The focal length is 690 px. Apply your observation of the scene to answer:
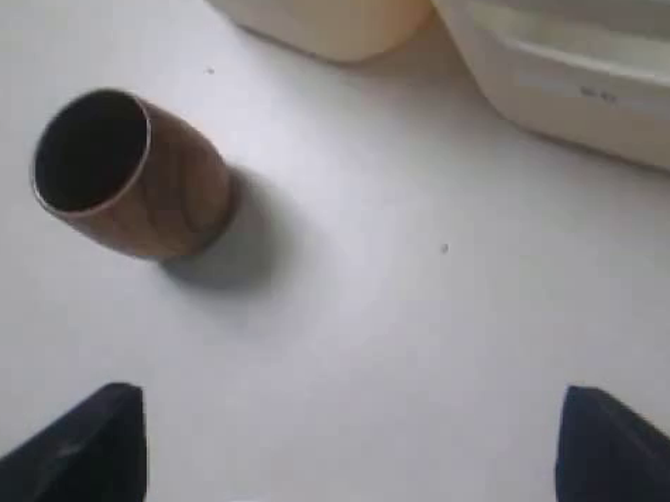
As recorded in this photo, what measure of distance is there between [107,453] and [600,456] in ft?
0.219

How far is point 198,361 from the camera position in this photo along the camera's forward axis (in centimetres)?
35.3

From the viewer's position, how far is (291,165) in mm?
368

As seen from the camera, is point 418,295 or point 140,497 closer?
point 140,497

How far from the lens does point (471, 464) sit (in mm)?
286

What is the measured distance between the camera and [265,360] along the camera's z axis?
0.338m

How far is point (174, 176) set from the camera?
0.317 meters

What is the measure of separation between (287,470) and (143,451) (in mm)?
220

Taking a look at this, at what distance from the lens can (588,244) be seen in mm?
294

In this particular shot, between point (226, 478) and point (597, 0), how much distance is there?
0.839 feet

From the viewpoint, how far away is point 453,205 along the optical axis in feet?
1.064

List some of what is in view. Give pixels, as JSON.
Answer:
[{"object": "brown wooden cup", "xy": [131, 175]}]

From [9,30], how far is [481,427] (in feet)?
1.392

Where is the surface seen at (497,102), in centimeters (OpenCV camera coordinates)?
(7.2, -6.6, 30.9)

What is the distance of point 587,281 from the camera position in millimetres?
290

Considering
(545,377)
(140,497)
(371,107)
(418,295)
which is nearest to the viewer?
(140,497)

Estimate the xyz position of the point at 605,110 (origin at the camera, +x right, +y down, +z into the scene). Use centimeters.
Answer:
(9.8, -5.1, 25.0)
